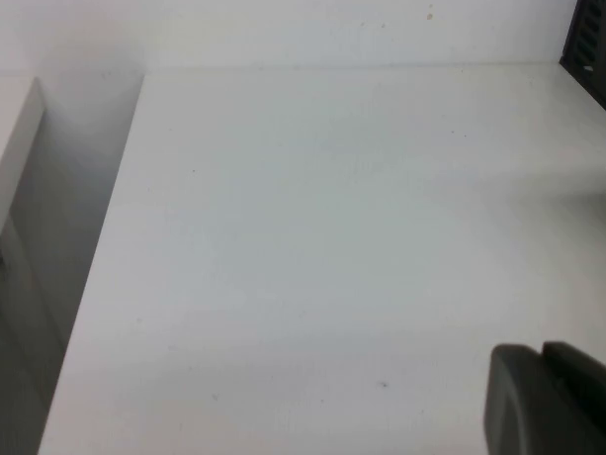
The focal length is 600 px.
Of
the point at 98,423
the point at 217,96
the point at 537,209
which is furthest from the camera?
the point at 217,96

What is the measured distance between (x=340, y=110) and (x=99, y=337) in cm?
30.6

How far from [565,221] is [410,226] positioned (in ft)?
0.357

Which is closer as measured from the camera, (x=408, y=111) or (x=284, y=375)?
(x=284, y=375)

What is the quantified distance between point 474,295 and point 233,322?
5.67 inches

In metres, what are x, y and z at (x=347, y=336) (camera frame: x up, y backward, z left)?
(-0.061, -0.331, -0.025)

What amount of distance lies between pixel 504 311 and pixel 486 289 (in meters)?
0.019

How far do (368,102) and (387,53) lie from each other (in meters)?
0.082

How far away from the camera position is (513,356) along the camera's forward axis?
0.337 feet

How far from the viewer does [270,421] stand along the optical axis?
288mm

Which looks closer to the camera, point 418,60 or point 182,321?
point 182,321

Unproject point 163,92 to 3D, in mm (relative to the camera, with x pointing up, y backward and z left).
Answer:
(125, -557, 129)

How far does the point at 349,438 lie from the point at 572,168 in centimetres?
30.4

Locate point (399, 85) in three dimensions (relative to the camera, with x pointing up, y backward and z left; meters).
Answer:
(0.137, -0.580, -0.093)

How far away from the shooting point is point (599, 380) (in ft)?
0.305

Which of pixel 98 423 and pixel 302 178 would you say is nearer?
pixel 98 423

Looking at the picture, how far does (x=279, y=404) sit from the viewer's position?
0.296 m

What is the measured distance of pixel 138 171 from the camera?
1.490ft

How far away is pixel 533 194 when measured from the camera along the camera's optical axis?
0.444 meters

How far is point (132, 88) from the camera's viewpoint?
59.5 cm

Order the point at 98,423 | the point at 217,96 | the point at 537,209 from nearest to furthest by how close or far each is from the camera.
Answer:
the point at 98,423
the point at 537,209
the point at 217,96

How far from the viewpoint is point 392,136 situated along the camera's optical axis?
0.505 meters

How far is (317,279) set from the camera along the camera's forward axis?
36.7 cm
